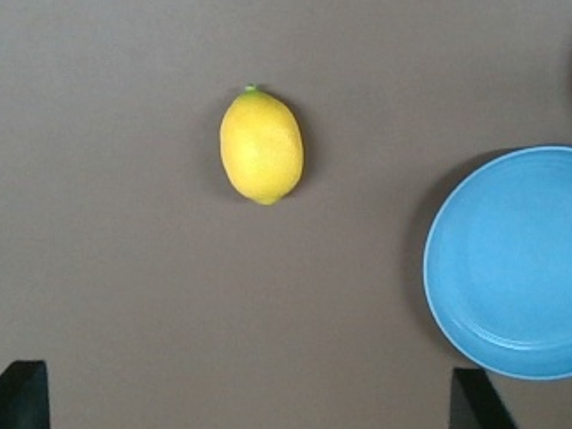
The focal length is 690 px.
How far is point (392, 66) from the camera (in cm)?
55.7
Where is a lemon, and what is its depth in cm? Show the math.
Location: (262, 143)
Edge pixels: (227, 113), (297, 183)
Size in pixels = √((297 − 227)² + (183 − 113)²) = 99 px
True size ≈ 7.5 cm
Depth = focal length × true size ÷ size in pixels = 690 × 7.5 ÷ 99 = 52.3 cm
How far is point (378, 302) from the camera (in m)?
0.59
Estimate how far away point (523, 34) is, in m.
0.55
